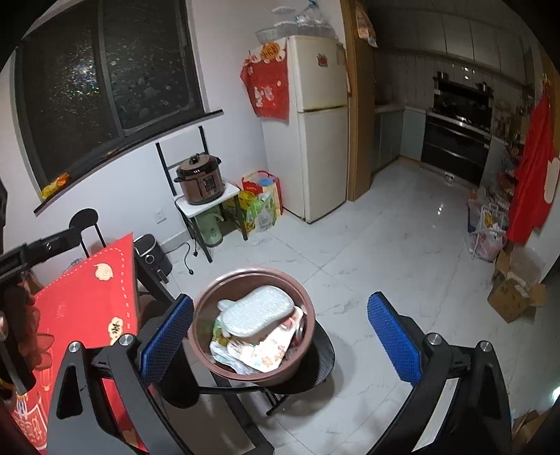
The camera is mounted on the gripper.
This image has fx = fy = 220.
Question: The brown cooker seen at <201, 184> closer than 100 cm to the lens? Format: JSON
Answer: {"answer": false}

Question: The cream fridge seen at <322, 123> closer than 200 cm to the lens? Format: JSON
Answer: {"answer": true}

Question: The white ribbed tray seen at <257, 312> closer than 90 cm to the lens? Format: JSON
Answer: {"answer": true}

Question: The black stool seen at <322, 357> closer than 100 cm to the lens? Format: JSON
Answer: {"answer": true}

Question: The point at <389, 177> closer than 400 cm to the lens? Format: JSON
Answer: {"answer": true}

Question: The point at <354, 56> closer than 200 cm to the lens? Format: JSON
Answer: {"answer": true}

